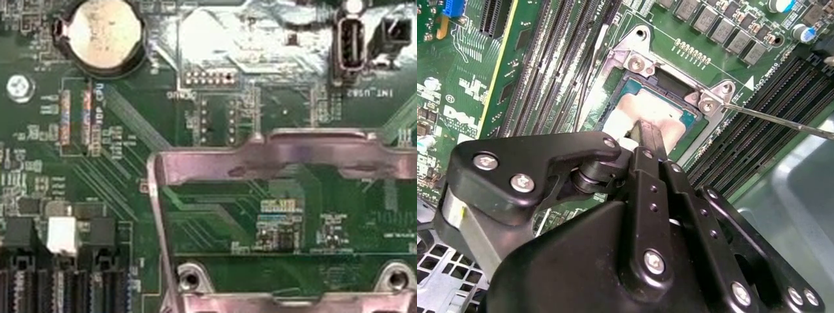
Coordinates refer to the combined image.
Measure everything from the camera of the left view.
[INFO] Euclidean distance the spot at 61,89 to the spot at 54,152 (centimeters): 2
[INFO] estimated depth of the spot at 62,292 (centimeters): 17
[INFO] camera depth of the spot at 54,152 (centimeters): 18
[INFO] camera range to the spot at 325,16 (centimeters): 18
[INFO] 3D distance between the spot at 61,170 and the spot at 110,17 (centimeters): 4
